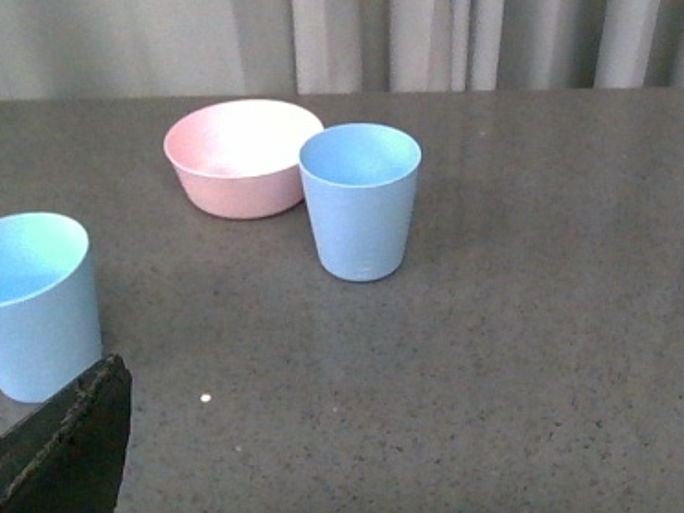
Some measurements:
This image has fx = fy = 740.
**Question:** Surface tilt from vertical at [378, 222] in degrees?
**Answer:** 9 degrees

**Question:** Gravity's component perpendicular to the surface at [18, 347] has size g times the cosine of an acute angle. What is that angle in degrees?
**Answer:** 82 degrees

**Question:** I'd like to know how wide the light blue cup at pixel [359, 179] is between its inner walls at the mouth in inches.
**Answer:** 2.9 in

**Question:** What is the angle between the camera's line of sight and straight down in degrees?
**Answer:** 53 degrees

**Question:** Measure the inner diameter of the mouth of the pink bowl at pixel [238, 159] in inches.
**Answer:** 4.3 in

